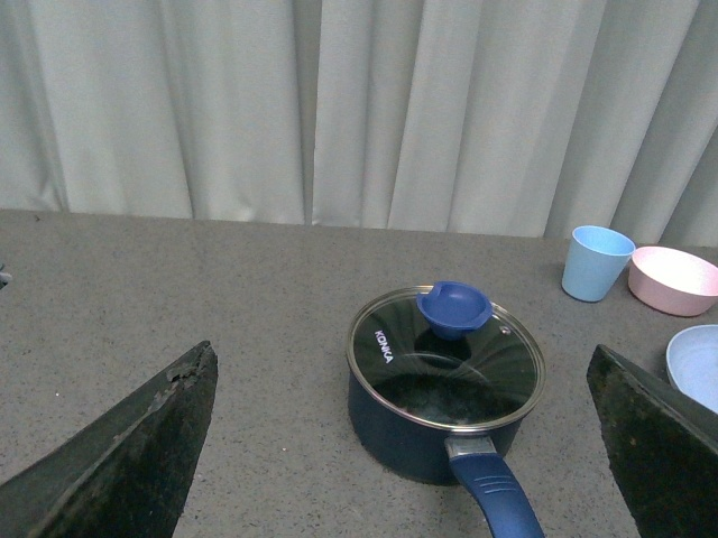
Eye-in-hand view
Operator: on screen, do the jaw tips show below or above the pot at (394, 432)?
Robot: above
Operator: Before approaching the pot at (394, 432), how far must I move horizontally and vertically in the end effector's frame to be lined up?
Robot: right 17 mm, down 205 mm
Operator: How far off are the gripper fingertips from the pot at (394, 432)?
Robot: 258 mm
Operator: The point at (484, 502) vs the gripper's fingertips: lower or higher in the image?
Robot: lower
